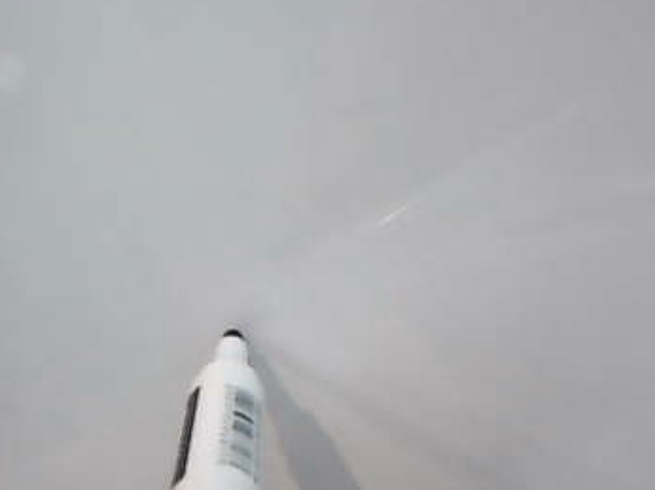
[request] What is the depth value of pixel (491,375)?
Options: 0.11 m | 0.17 m | 0.07 m | 0.04 m
[reply] 0.17 m
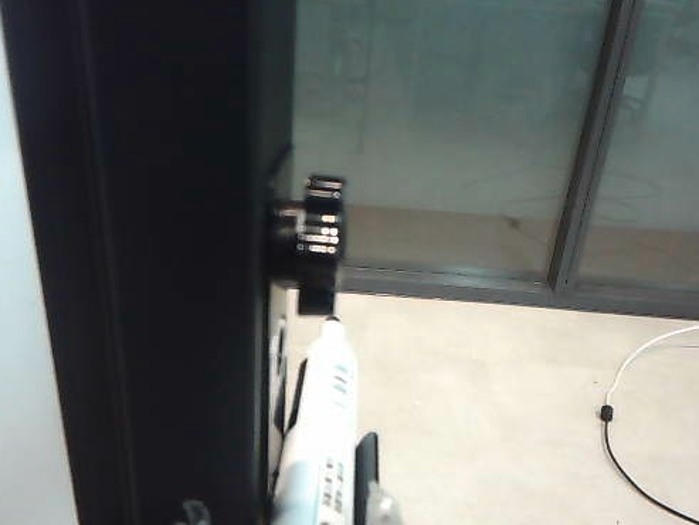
[request] What is the depth value of the small black shelf fitting @ (315,237)?
Options: 0.10 m | 0.14 m
[reply] 0.10 m
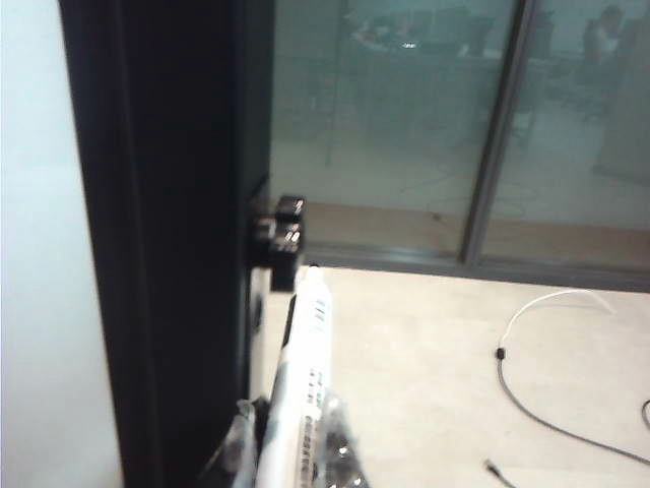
[request] What is the depth value of the black bracket @ (281,239)?
Options: 0.10 m | 0.05 m | 0.15 m | 0.07 m
[reply] 0.10 m
